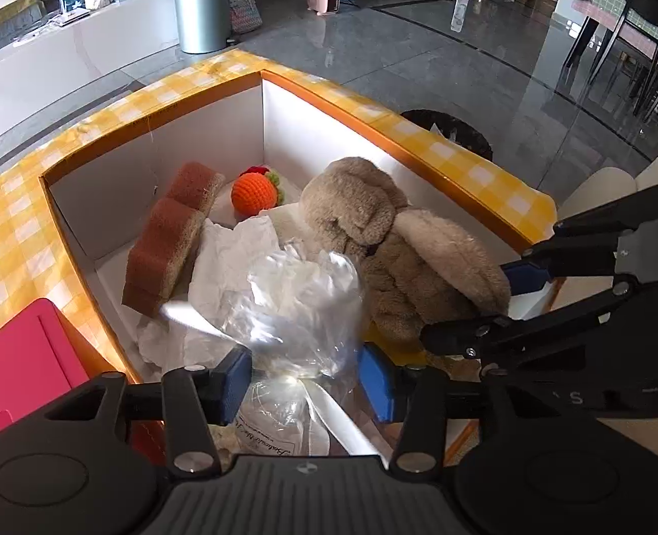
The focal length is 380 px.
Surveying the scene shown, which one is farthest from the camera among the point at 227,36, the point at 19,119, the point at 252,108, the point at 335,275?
the point at 227,36

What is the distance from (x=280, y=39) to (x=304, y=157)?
5.031 feet

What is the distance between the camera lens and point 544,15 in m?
2.92

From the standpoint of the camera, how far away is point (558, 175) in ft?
3.67

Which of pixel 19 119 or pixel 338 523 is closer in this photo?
pixel 338 523

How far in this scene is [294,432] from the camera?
141mm

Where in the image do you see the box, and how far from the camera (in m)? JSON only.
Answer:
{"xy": [204, 126], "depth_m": 0.288}

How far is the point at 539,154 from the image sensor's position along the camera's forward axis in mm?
1172

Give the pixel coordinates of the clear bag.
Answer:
(300, 309)

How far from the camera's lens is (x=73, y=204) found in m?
0.23

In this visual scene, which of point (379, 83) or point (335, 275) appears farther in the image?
point (379, 83)

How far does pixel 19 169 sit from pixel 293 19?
1802mm

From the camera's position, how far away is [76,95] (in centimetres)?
118.7

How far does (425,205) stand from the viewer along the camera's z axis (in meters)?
0.26

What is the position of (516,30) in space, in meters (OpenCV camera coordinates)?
(1.467, -1.787, 2.206)

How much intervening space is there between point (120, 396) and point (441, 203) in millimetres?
223

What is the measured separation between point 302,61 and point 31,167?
1.28 m

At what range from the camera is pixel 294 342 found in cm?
13.7

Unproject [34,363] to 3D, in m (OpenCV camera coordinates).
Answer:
(-0.117, 0.040, 0.114)
